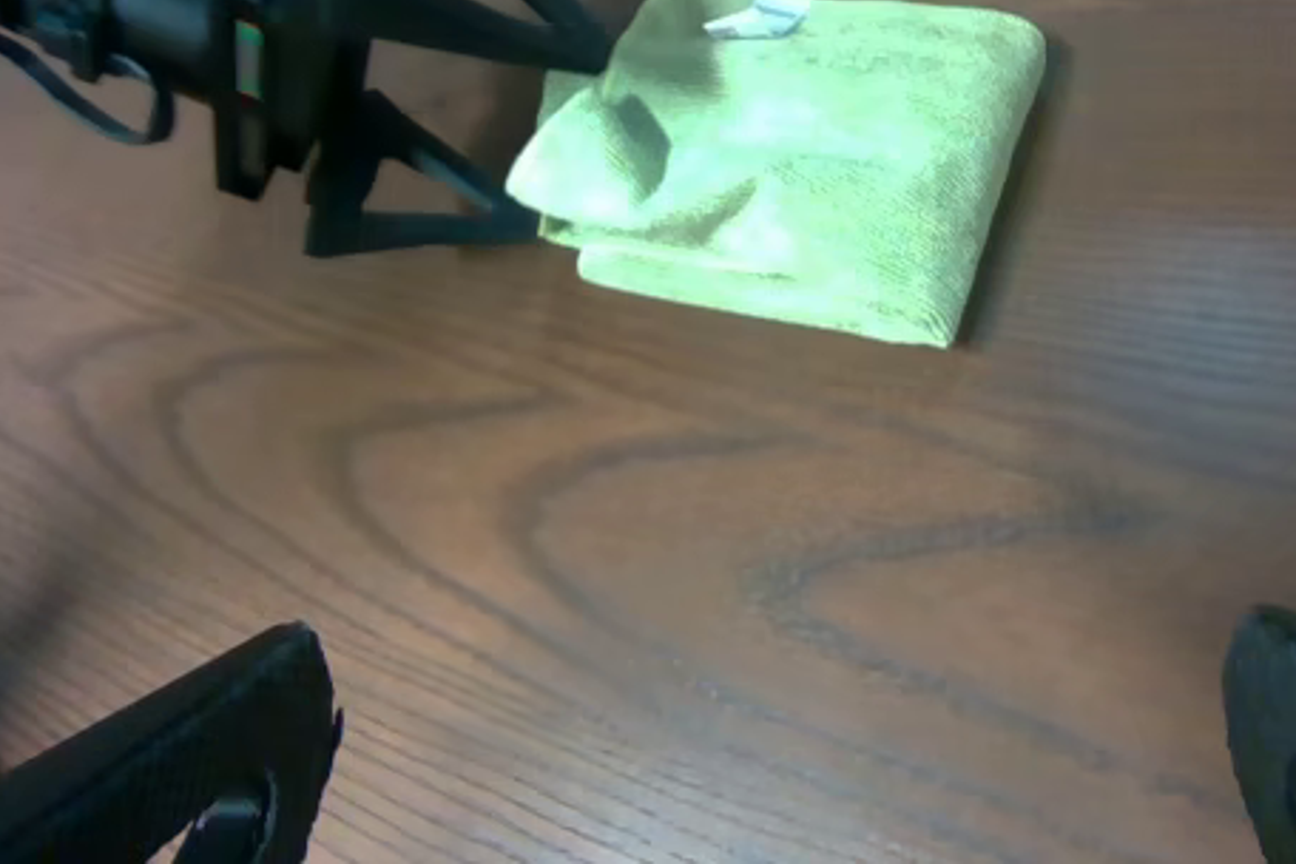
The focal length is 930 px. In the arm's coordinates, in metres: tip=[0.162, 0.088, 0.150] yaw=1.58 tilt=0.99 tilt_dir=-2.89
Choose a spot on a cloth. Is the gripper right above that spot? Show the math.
Cloth: pixel (760, 177)
Going straight down, the gripper lands at: (982, 796)
Offset right in the picture ≈ -0.040 m
Offset up in the picture ≈ 0.162 m
Picture right, in the arm's axes = (cos(yaw), sin(yaw)) = (cos(1.58), sin(1.58)) = (-0.009, 1.000)
Picture up, in the arm's axes = (-sin(yaw), cos(yaw)) = (-1.000, -0.009)
Move = offset right × picture right + offset up × picture up = -0.040 × (-0.009, 1.000) + 0.162 × (-1.000, -0.009) = (-0.162, -0.041) m
Goal = tip + move = (0.162, 0.088) + (-0.162, -0.041) = (0.000, 0.047) m
Distance to move = √((-0.162)² + (-0.041)²) = 0.167 m
Lined up (within 0.02 m)? 0.167 ≥ 0.02, so no
